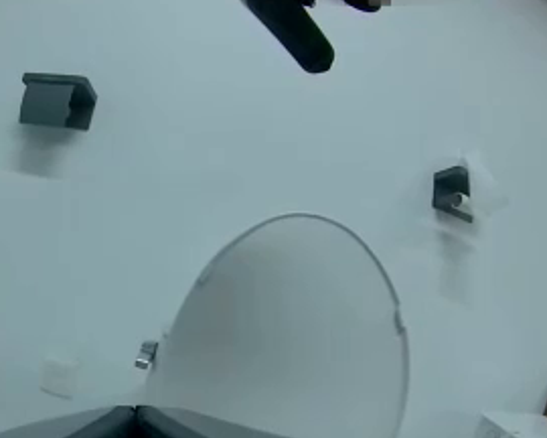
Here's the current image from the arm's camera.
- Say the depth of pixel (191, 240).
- approximately 30.0 inches
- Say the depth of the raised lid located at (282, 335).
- approximately 18.0 inches
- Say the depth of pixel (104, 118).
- approximately 29.2 inches
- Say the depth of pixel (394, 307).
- approximately 20.1 inches
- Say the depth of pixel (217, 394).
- approximately 15.6 inches
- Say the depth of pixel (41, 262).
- approximately 24.6 inches
